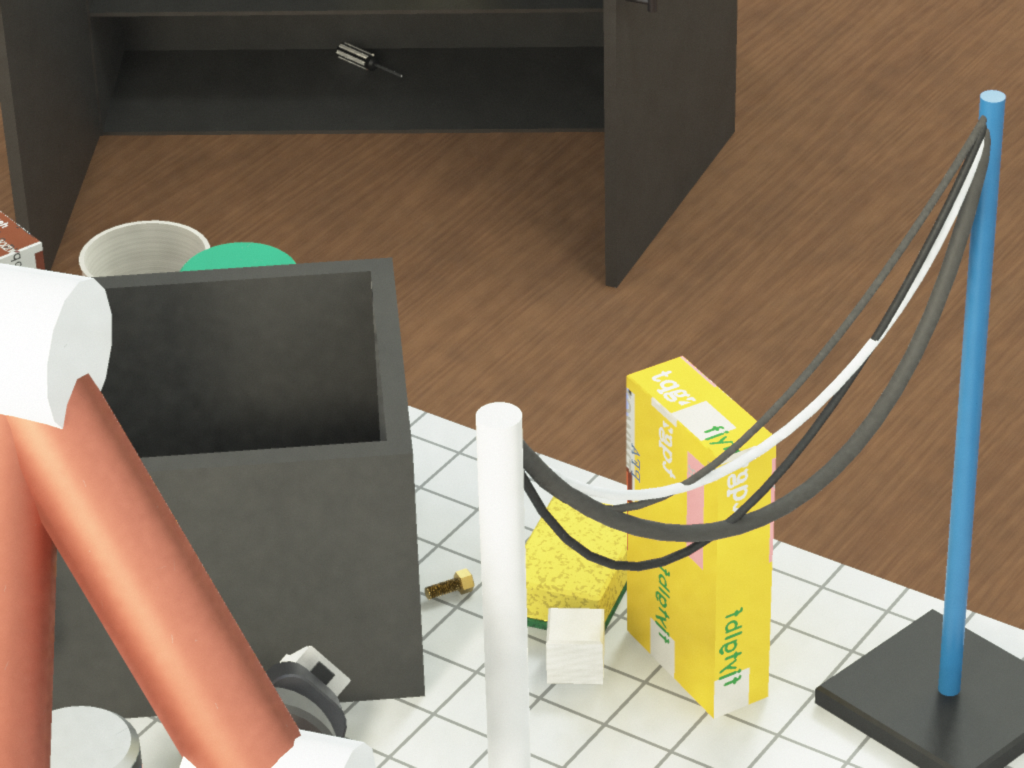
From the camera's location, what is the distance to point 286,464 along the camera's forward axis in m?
1.671

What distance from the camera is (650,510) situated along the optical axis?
1738 mm

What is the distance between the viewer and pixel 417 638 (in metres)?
1.746

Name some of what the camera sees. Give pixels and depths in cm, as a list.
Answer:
- bolt [448, 586]: 184.0 cm

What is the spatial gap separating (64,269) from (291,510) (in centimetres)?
189.8

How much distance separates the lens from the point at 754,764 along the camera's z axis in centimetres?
171.6

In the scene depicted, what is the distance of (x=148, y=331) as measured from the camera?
183.7 centimetres

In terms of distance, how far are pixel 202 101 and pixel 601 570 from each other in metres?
2.127

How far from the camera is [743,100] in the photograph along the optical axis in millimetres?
3824

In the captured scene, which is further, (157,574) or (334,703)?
(334,703)

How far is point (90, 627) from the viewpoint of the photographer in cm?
172.1

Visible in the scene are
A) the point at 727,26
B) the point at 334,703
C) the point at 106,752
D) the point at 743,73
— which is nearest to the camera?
the point at 334,703

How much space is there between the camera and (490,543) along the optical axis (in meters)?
1.386

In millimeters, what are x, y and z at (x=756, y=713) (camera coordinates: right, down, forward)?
(138, 185, 1752)

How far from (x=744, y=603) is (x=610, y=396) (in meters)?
1.593

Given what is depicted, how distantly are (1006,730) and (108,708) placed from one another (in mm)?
501

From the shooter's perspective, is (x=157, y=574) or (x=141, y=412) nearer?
(x=157, y=574)

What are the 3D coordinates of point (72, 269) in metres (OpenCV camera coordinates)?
(-0.499, -0.130, 3.536)
